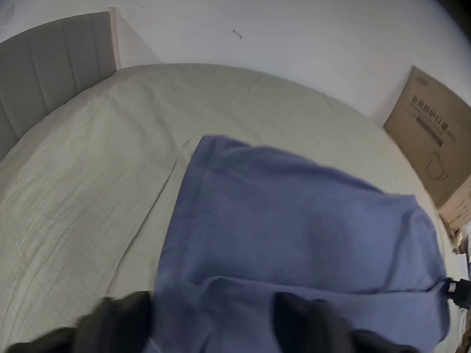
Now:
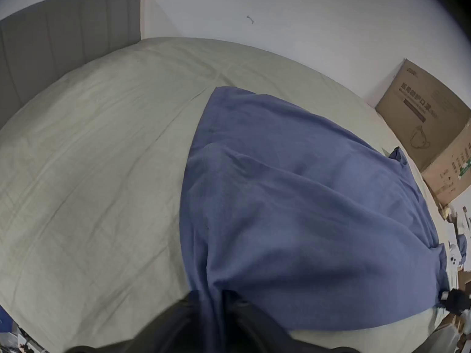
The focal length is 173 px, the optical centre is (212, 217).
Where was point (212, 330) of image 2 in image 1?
moved
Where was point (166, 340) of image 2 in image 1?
on the gripper
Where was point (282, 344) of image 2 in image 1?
on the gripper
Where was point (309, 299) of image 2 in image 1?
out of view
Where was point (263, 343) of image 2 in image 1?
on the gripper
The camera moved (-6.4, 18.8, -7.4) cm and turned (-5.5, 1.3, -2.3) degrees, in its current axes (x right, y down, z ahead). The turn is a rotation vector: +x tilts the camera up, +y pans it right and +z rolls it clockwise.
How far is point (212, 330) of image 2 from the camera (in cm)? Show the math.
Same point in image 1: it moved, so can't triangulate
Depth ≈ 8.7 cm
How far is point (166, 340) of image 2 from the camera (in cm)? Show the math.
Same point in image 1: it moves with the camera, so can't triangulate
Depth ≈ 5.8 cm
